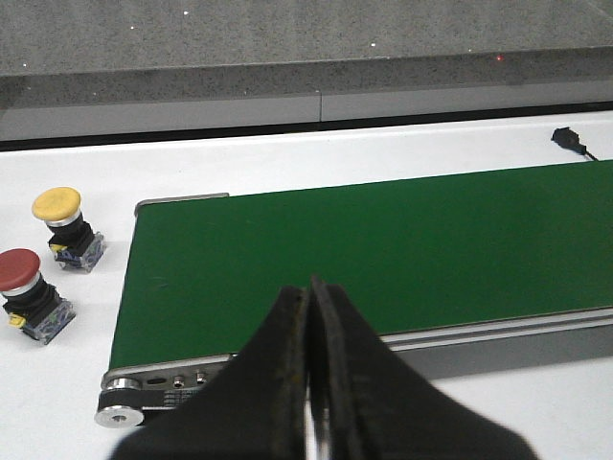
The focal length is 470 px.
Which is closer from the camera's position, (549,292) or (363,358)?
(363,358)

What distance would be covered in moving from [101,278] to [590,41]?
1.952 feet

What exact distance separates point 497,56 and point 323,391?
546mm

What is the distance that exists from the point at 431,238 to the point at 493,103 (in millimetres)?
315

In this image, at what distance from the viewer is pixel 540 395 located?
0.348m

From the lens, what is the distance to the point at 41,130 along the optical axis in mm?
567

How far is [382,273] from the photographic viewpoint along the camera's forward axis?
1.136ft

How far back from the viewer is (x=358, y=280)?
34.3 centimetres

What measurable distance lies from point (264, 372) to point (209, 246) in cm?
30.1

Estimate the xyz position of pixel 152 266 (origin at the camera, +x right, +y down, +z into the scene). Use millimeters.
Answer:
(-116, 44, 353)

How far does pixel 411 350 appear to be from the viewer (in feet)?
1.070

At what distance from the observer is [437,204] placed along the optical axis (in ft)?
1.304

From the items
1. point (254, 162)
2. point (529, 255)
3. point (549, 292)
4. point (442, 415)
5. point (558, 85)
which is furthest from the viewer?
point (558, 85)

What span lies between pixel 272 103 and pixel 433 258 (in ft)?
0.990

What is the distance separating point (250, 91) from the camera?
1.811ft

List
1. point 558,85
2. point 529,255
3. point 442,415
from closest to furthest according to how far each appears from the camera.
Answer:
point 442,415 < point 529,255 < point 558,85

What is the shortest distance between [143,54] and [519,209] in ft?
1.414

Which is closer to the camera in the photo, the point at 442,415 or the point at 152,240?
the point at 442,415

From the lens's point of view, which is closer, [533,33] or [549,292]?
[549,292]

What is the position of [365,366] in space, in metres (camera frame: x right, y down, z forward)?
(0.009, 0.025, 0.075)

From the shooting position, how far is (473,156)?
55.6 cm

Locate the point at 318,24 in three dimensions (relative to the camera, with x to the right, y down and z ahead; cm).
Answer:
(1.4, -23.3, 59.6)

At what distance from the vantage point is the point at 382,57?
1.755 feet
